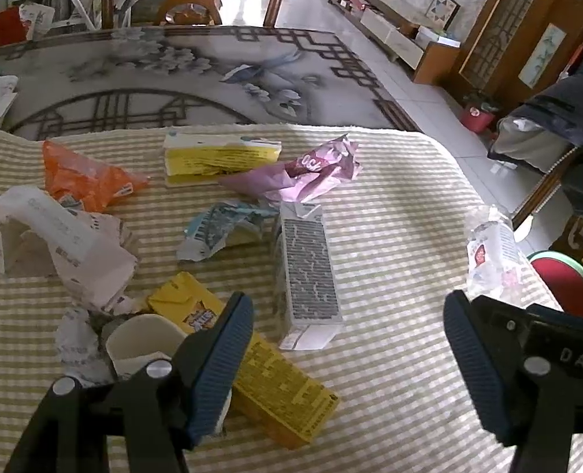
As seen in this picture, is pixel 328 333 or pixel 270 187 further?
pixel 270 187

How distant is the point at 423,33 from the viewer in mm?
2273

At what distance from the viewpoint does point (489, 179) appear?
183.6 cm

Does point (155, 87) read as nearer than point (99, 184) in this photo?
No

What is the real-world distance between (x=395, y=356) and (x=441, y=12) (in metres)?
3.062

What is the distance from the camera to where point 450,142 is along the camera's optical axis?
6.498 ft

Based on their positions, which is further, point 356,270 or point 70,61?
point 70,61

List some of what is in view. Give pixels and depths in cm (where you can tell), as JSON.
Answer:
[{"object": "pink wrapper", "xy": [295, 175]}, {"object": "yellow box", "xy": [248, 357]}, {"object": "green-and-white checked cloth", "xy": [387, 450], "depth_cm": 23.1}, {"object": "orange wrapper", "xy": [87, 179], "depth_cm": 27.9}, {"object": "paper cup", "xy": [144, 344], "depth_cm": 17.9}, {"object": "yellow-white pack", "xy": [219, 156], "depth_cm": 33.3}]

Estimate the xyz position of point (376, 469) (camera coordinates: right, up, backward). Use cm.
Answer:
(5.5, -17.7, -22.0)

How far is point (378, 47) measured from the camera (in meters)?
2.716

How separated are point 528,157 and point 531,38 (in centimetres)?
181.3

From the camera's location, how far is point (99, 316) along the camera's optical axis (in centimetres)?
19.3

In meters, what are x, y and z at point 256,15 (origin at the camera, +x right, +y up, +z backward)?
(-0.368, 1.871, -2.630)

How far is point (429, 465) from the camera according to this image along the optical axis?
224 mm

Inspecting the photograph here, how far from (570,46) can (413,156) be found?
2.101m

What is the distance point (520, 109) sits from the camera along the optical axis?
0.655 metres

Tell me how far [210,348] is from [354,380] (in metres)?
0.205

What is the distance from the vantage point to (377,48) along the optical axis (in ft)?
8.787
